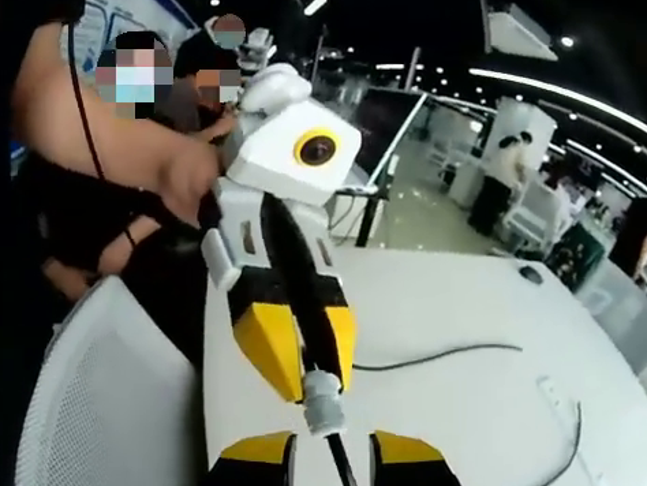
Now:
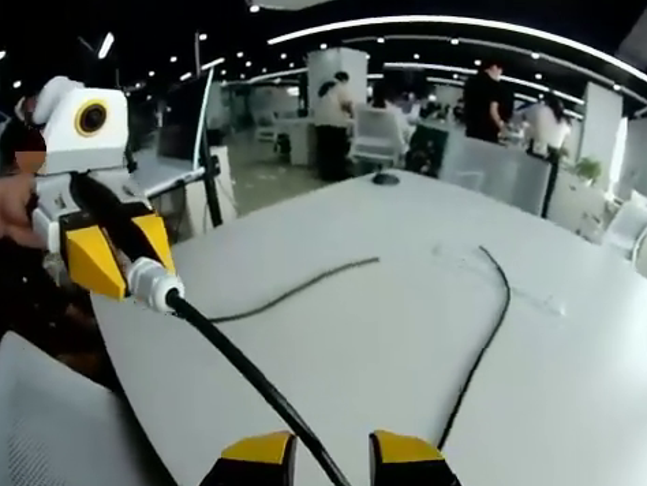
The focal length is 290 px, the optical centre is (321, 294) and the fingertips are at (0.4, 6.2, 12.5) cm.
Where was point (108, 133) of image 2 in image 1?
[327, 172]
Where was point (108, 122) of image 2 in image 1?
[332, 161]
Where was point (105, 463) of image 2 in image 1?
[153, 432]
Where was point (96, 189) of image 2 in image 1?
[292, 238]
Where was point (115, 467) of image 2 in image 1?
[160, 438]
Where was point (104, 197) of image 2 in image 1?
[300, 257]
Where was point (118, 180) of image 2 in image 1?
[315, 229]
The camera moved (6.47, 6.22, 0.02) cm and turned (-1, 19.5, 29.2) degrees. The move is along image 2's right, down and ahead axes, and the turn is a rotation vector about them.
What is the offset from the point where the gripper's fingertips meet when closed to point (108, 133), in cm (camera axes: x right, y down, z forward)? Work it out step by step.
In image 1: (327, 172)
Lens distortion: too large to triangulate
Depth ≈ 14.3 cm
Right of the camera ≈ -15.6 cm
Down from the camera ≈ -11.8 cm
Offset = (right, down, depth) - fingertips = (-15.6, -11.8, 14.3) - (0.4, 6.2, 12.5) = (-16.0, -18.0, 1.8) cm
If I closed now, would that point be between the fingertips? no
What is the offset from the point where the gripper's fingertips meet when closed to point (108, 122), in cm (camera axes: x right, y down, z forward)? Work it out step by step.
In image 1: (332, 161)
Lens distortion: too large to triangulate
Depth ≈ 13.8 cm
Right of the camera ≈ -15.5 cm
Down from the camera ≈ -12.5 cm
Offset = (right, down, depth) - fingertips = (-15.5, -12.5, 13.8) - (0.4, 6.2, 12.5) = (-15.9, -18.7, 1.3) cm
If I closed now, would that point be between the fingertips? no
